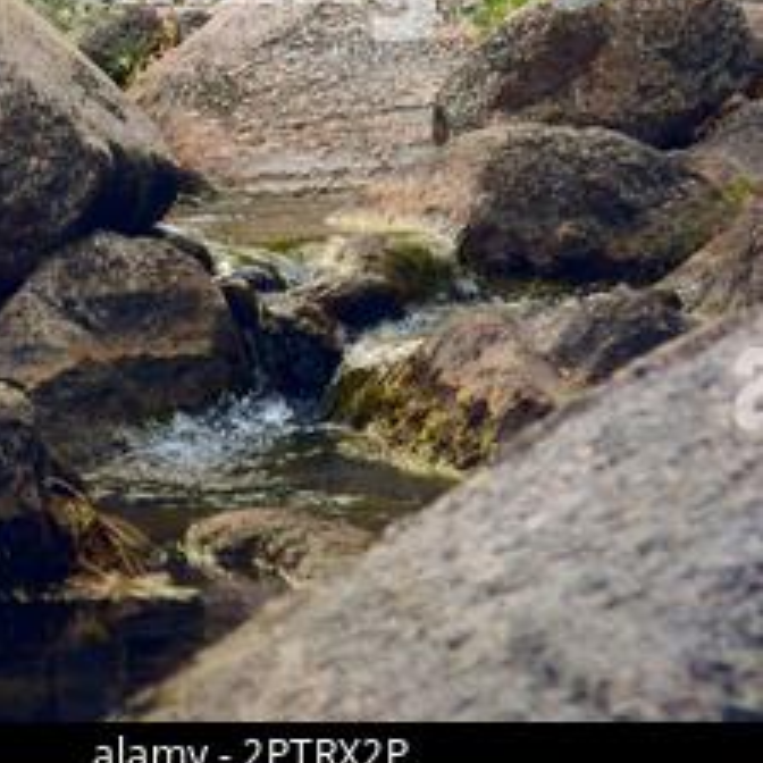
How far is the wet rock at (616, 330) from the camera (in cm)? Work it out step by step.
Edge pixels: (543, 360), (677, 293)
Real size ≈ 26.1 cm
Size in the image = √((677 - 543)² + (360 - 293)²) = 150 px
Focal length ≈ 3500 px
Depth = focal length × real size / size in the image = 3500 × 26.1 / 150 = 609.0 cm
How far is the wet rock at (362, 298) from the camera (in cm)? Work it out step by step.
Edge pixels: (307, 302), (399, 288)
Real size ≈ 18.8 cm
Size in the image = √((399 - 307)² + (302 - 288)²) = 93 px
Depth = focal length × real size / size in the image = 3500 × 18.8 / 93 = 707.5 cm
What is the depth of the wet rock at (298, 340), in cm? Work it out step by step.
Edge pixels: (297, 294), (298, 403)
Real size ≈ 21.3 cm
Size in the image = √((298 - 297)² + (403 - 294)²) = 109 px
Depth = focal length × real size / size in the image = 3500 × 21.3 / 109 = 683.9 cm
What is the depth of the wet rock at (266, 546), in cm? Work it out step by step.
Edge pixels: (184, 532), (364, 550)
Real size ≈ 27.9 cm
Size in the image = √((364 - 184)² + (550 - 532)²) = 181 px
Depth = focal length × real size / size in the image = 3500 × 27.9 / 181 = 539.5 cm
